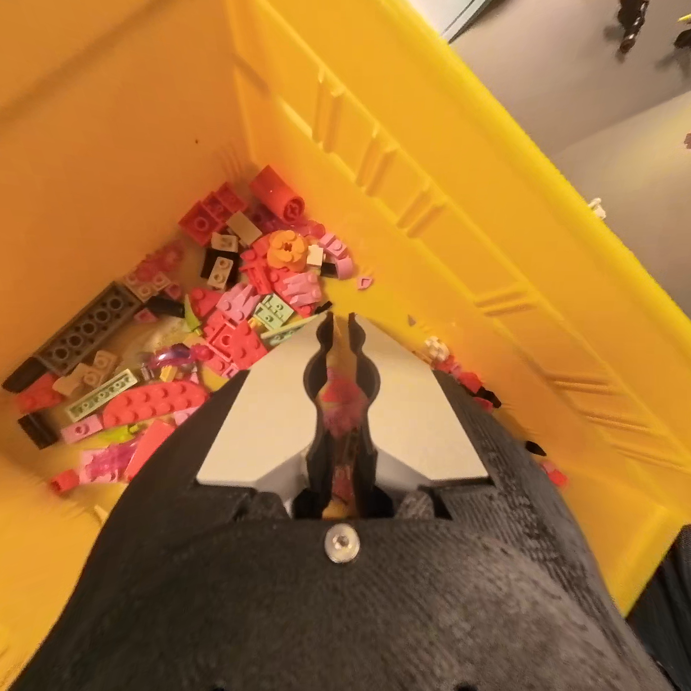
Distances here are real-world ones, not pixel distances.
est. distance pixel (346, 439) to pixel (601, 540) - 13.9 cm
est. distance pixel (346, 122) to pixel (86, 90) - 7.4 cm
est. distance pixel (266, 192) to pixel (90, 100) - 7.1 cm
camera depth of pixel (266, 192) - 14.5 cm
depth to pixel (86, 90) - 8.1 cm
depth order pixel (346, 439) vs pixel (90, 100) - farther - pixel (346, 439)
